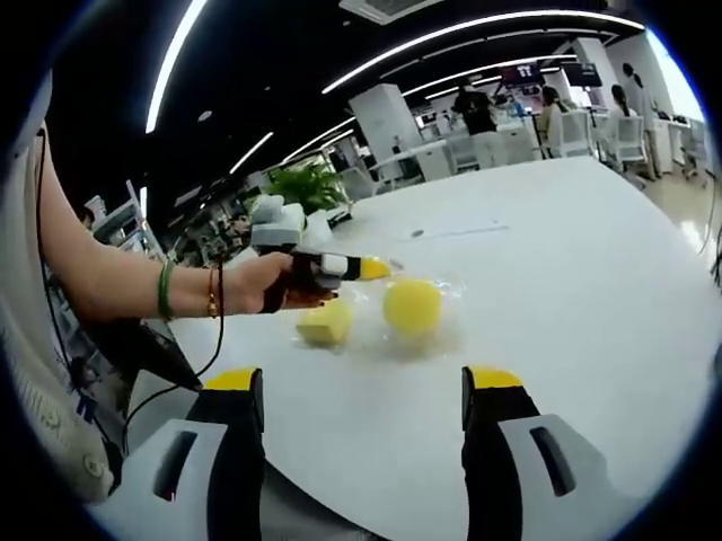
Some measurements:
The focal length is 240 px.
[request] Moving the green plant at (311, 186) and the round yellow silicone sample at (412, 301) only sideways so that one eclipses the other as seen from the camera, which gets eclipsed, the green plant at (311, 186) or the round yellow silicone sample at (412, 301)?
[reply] the green plant
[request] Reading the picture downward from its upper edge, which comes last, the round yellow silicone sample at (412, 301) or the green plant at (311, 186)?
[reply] the round yellow silicone sample
